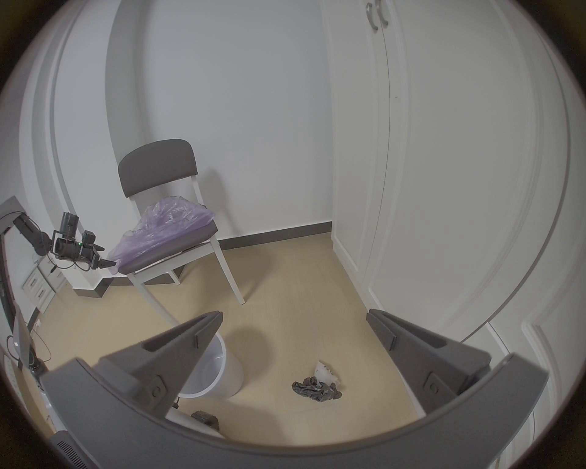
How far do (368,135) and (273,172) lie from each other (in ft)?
2.015

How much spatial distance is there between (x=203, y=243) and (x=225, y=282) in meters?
0.428

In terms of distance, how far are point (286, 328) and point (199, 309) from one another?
475 mm

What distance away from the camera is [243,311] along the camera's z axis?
0.698 metres

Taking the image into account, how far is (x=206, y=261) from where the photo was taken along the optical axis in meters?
1.036

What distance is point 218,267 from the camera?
0.969m

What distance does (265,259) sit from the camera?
100.6 centimetres

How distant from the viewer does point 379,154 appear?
0.391 m

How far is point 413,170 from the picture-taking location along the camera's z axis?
0.951 feet

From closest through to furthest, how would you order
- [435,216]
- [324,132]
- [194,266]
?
[435,216], [324,132], [194,266]

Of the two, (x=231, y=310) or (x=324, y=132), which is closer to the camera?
(x=231, y=310)

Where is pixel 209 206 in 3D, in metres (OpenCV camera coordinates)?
(-0.537, -0.189, 0.945)

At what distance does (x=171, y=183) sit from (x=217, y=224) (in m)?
0.403

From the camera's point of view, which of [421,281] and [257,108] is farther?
[257,108]

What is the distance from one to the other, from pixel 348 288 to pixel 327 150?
31.70 inches

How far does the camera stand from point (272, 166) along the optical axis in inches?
35.13

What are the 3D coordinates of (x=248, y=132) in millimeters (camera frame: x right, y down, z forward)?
(-246, -575, 768)

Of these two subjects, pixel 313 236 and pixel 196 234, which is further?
pixel 313 236

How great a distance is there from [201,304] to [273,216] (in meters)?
0.697

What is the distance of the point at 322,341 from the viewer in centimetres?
55.4

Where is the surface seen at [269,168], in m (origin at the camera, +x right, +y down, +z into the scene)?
(-0.141, -0.397, 0.896)

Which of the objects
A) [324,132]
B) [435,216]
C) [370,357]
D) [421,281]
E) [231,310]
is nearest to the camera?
[435,216]

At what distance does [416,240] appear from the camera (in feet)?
1.056
